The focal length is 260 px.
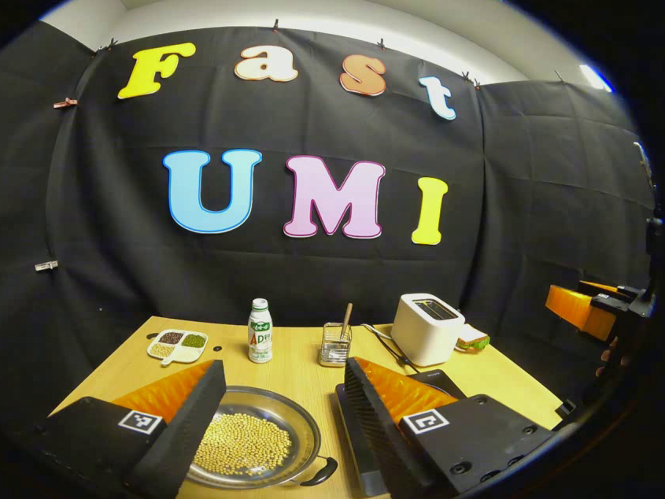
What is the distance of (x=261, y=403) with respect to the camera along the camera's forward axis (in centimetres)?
39.5

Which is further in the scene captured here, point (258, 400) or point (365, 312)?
point (365, 312)

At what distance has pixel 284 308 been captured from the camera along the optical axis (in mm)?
849

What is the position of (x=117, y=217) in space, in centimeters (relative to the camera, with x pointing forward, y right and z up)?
(61.5, -71.5, 12.5)

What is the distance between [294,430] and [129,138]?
1096 mm

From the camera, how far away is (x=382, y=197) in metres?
0.875

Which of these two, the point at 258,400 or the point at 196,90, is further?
the point at 196,90

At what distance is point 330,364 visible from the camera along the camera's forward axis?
0.594 meters

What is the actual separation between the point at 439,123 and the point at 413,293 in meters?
0.821

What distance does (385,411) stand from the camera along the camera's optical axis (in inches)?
3.49

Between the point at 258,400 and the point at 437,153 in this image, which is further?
the point at 437,153

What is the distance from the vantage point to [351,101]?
802mm

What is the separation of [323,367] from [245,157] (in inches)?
30.04

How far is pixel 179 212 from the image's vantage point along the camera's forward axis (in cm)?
70.1

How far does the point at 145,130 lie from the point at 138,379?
2.998 feet

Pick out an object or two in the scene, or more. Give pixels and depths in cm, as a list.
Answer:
- wooden table (293,352): 65.6 cm

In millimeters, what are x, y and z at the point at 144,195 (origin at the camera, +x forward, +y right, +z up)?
(658, -625, 212)

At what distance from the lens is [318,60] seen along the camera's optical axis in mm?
739
